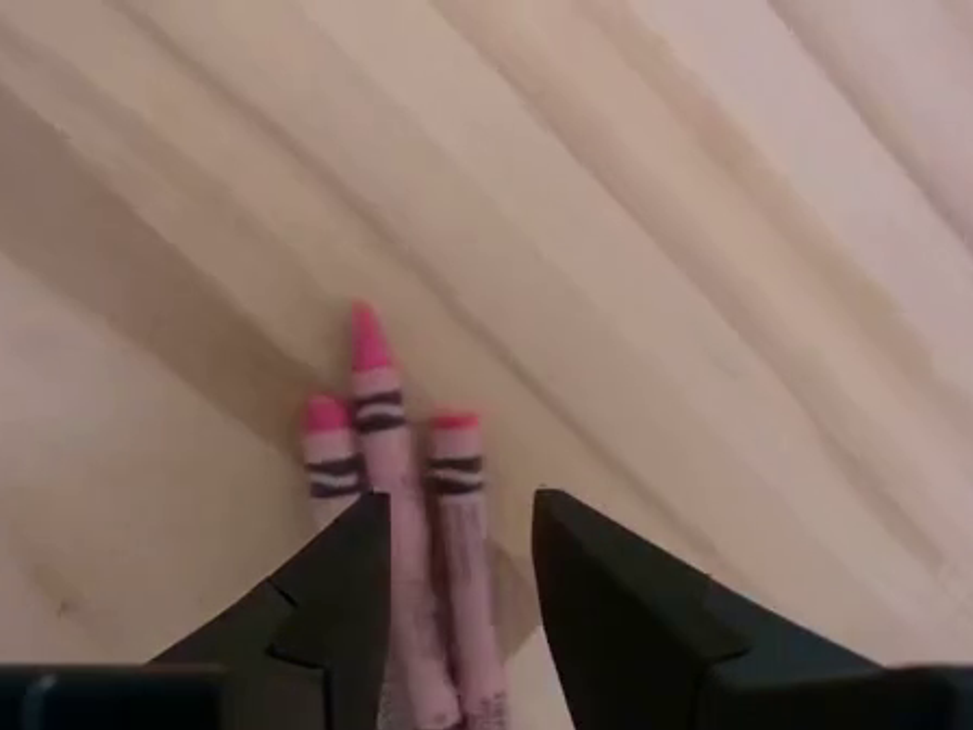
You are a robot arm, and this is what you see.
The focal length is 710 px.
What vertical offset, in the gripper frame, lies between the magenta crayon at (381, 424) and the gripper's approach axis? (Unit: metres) up 0.008 meters
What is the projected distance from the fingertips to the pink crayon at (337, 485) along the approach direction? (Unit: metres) 0.012 meters
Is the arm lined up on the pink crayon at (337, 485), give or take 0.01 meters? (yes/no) no
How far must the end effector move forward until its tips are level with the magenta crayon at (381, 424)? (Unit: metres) 0.016 meters
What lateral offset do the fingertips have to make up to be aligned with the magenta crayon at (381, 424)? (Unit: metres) left 0.014 meters
